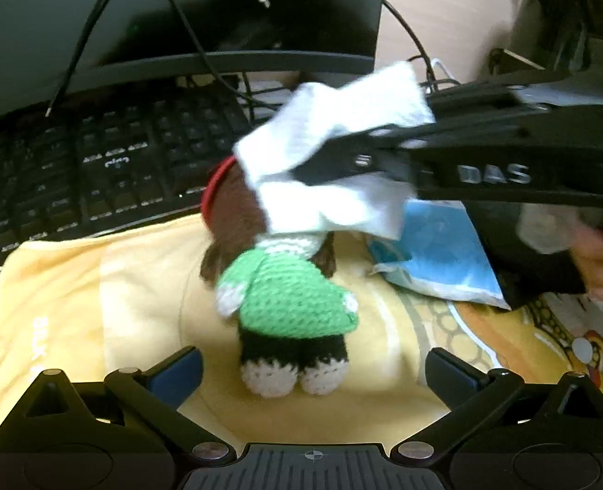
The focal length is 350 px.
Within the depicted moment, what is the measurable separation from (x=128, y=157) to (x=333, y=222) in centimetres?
16.9

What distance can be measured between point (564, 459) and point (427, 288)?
0.482 ft

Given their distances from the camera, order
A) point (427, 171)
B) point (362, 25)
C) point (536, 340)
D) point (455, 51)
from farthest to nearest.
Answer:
point (455, 51) → point (362, 25) → point (536, 340) → point (427, 171)

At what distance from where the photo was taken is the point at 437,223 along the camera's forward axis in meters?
0.20

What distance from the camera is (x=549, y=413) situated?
58 mm

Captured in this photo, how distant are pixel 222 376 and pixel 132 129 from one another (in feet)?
0.64

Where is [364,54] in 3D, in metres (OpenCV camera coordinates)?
(0.054, -0.169, 0.273)

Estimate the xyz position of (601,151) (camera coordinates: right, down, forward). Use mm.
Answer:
(76, -26, 62)

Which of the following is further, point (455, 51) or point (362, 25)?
point (455, 51)

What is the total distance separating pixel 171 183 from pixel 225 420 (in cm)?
16.1

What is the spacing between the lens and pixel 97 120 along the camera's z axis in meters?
0.23

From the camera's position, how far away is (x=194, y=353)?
12.9 centimetres

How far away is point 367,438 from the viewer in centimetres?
14.0

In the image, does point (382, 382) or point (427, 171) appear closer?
point (427, 171)

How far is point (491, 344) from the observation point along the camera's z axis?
0.19m

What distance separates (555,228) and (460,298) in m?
0.08

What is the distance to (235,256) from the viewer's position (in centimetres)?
15.6

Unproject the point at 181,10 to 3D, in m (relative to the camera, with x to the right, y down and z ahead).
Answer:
(-0.088, -0.171, 0.202)

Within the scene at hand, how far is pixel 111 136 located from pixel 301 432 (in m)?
0.24

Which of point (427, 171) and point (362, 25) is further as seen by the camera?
point (362, 25)

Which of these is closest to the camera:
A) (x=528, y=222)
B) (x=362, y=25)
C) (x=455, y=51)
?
(x=528, y=222)

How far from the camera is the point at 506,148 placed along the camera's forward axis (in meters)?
0.08

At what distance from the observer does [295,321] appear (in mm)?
135
